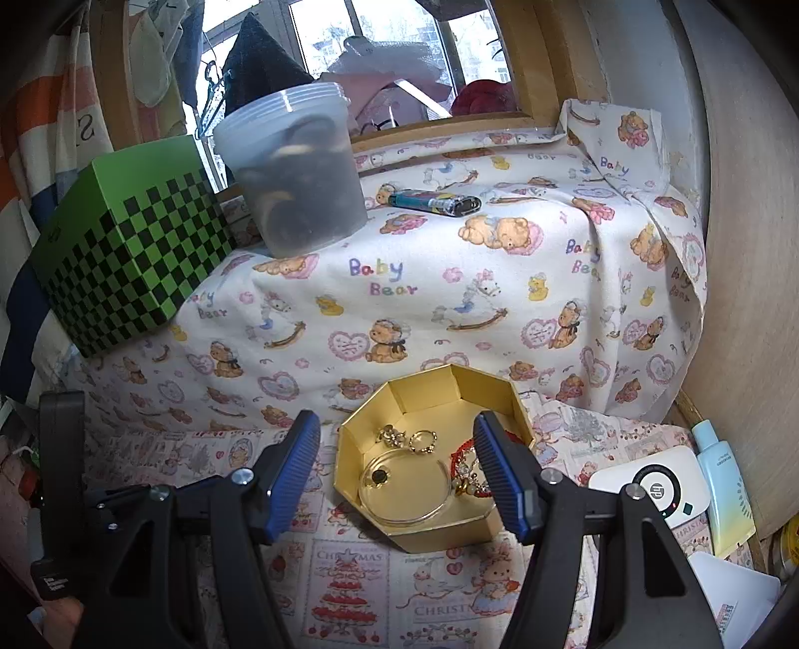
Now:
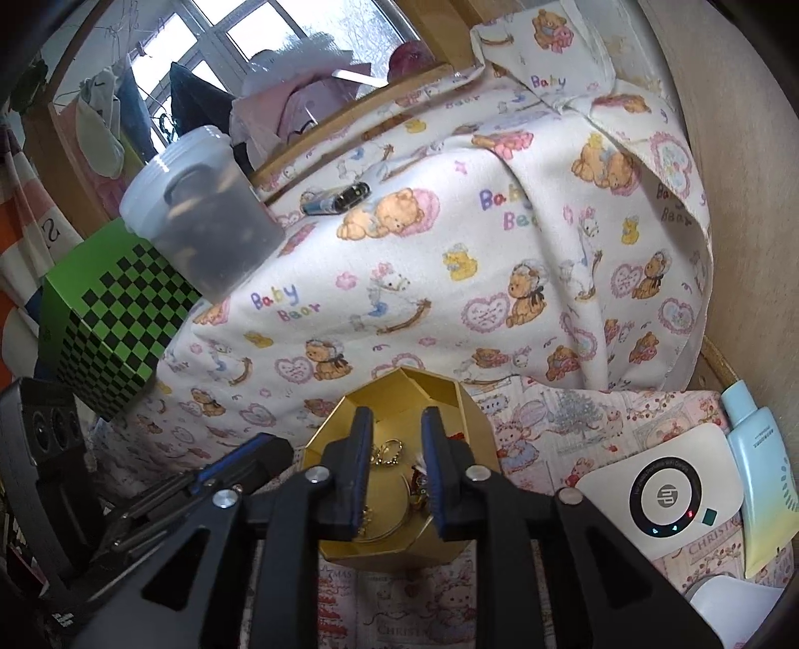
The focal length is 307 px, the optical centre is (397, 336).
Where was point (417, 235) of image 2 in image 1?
[519, 257]
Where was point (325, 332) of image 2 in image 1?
[403, 315]
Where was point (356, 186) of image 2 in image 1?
[472, 199]
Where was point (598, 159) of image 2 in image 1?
[647, 241]
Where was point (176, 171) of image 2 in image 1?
[303, 113]
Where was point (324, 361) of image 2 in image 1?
[383, 343]
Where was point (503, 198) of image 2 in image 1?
[580, 249]
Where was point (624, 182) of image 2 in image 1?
[656, 261]
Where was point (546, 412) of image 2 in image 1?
[562, 422]
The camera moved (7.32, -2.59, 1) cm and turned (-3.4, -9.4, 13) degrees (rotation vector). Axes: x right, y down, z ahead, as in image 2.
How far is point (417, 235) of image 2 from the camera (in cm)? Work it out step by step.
In image 1: (519, 257)
Lens distortion: too large to triangulate
Depth by eye ≈ 13.6 cm
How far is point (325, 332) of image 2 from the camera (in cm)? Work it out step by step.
In image 1: (403, 315)
Lens distortion: small
With the camera's turn undone = (403, 315) rotated by (3.4, 9.4, -13) degrees = (447, 290)
Shift in x = 447 − 325 = 122 px
Pixels from centre = 447 − 397 = 50 px
Depth = (focal length × move right − pixels from centre × move ahead) ÷ shift = (307 × 7.32 − 50 × 1) ÷ 122 = (2247.24 − 50) ÷ 122 = 2197.24 ÷ 122 = 18.0 cm
